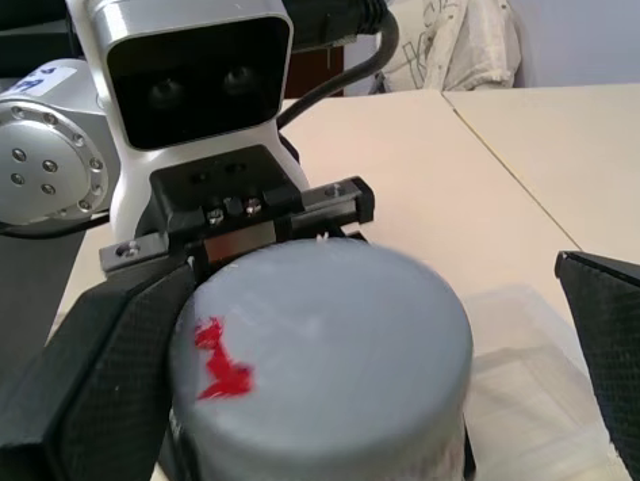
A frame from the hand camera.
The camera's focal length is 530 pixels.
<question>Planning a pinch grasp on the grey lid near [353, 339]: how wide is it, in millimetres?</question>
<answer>About 44 millimetres.</answer>
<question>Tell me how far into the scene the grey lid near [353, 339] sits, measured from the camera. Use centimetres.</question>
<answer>About 7.9 centimetres.</answer>
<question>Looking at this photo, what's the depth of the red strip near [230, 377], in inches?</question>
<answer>About 3.0 inches.</answer>
